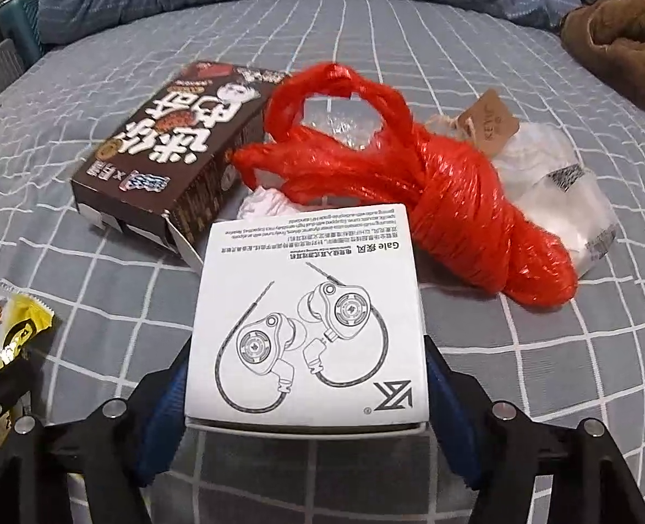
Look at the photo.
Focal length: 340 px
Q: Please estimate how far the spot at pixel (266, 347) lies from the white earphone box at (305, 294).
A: Approx. 0.019m
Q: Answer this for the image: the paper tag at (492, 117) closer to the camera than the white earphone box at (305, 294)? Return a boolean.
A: False
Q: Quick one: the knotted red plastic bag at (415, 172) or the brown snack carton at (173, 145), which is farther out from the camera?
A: The brown snack carton
